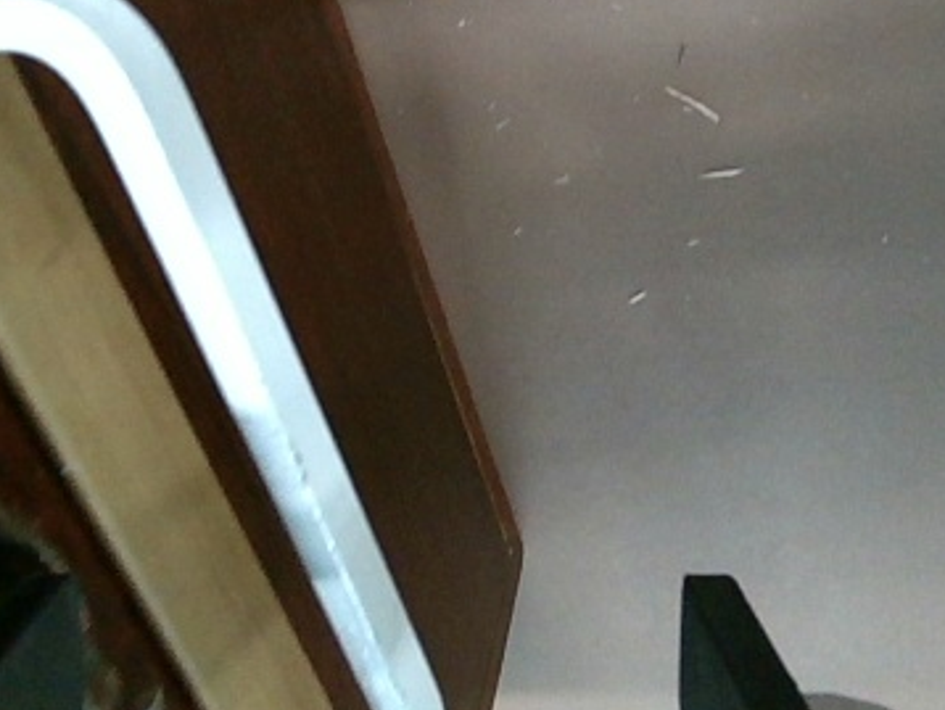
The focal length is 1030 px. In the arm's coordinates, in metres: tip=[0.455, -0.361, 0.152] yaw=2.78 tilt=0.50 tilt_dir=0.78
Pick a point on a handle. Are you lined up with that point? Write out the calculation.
Handle: pixel (72, 25)
Where the gripper would land: (529, 163)
Gap right in the image ≈ -0.039 m
Gap up in the image ≈ 0.093 m
Image right, in the arm's axes = (cos(yaw), sin(yaw)) = (cos(2.78), sin(2.78)) = (-0.935, 0.354)
Image up, in the arm's axes = (-sin(yaw), cos(yaw)) = (-0.354, -0.935)
Move = gap right × image right + gap up × image up = -0.039 × (-0.935, 0.354) + 0.093 × (-0.354, -0.935) = (0.004, -0.101) m
New position = tip + move = (0.455, -0.361) + (0.004, -0.101) = (0.459, -0.462) m
Distance to move = √(0.004² + (-0.101)²) = 0.101 m
Lined up (within 0.02 m)? 0.101 ≥ 0.02, so no
